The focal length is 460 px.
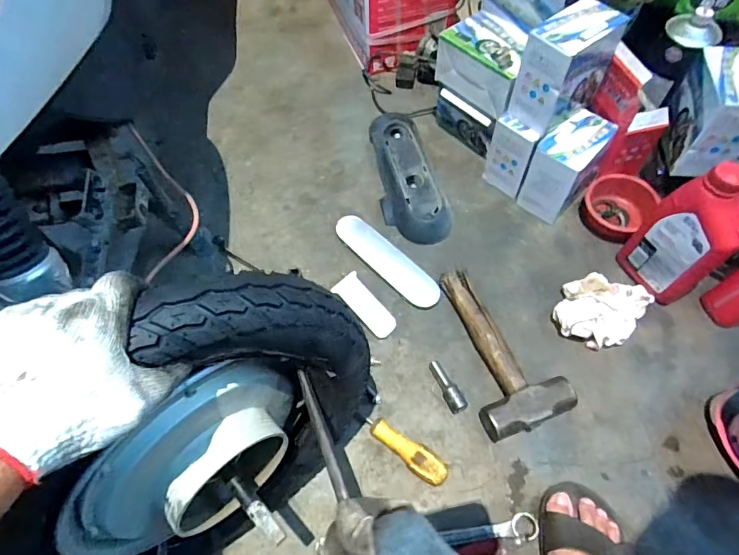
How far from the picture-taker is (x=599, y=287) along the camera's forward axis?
0.710 meters

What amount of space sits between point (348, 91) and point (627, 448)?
0.845 metres

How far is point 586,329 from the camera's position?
26.67 inches

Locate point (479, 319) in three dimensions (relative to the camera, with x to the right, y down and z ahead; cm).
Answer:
(16.4, 6.2, 69.3)

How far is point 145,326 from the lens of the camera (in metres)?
0.301

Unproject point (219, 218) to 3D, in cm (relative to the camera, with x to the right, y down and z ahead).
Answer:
(-27.1, -10.6, 83.9)

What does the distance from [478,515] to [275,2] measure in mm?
1268

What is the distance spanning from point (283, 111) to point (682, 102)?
727 millimetres

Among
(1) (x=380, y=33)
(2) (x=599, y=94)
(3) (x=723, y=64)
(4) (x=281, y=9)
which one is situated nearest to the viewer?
(3) (x=723, y=64)

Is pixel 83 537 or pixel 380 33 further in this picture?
pixel 380 33

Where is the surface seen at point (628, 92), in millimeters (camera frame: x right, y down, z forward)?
(394, -281, 705)

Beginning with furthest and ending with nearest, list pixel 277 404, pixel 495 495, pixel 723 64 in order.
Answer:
pixel 723 64 > pixel 495 495 > pixel 277 404

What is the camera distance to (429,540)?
30.9 cm

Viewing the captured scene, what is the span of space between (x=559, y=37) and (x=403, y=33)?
44.7 centimetres

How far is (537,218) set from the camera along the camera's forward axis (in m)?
0.822

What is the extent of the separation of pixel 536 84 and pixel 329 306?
1.631ft

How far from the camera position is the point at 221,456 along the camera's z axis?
0.406 meters

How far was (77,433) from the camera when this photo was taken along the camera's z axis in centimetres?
25.7

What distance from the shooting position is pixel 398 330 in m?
0.717

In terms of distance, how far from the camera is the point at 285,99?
100.2 cm

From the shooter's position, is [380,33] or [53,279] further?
[380,33]

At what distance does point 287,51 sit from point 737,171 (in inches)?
36.70
